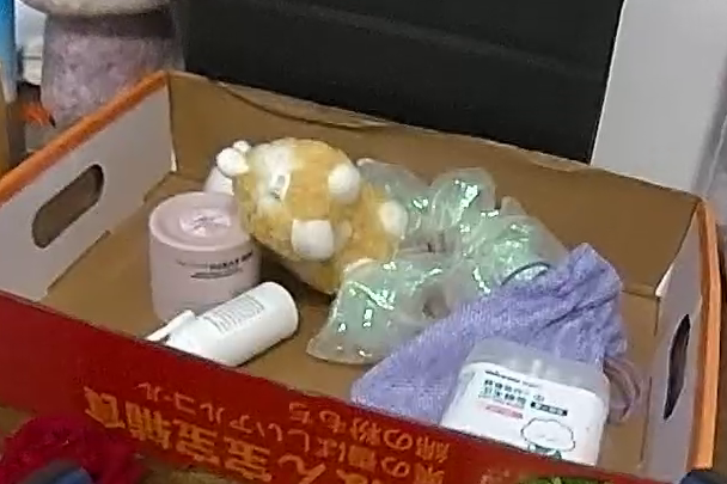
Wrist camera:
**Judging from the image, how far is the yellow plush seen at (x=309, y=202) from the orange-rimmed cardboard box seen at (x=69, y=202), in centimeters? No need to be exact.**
15 centimeters

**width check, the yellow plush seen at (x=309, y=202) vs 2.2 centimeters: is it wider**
yes

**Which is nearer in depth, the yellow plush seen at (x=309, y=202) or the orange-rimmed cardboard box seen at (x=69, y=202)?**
the yellow plush

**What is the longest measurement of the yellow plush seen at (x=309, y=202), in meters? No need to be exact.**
0.09 meters

